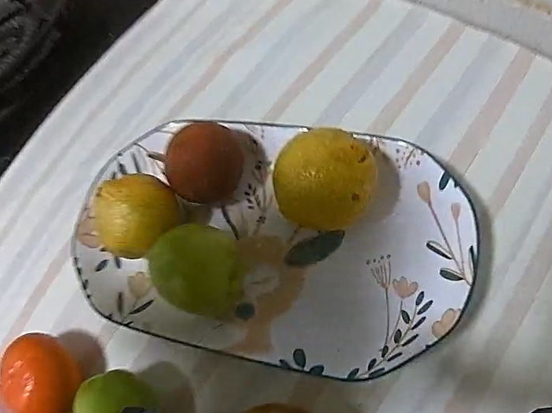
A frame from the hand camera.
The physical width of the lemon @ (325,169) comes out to 2 in.
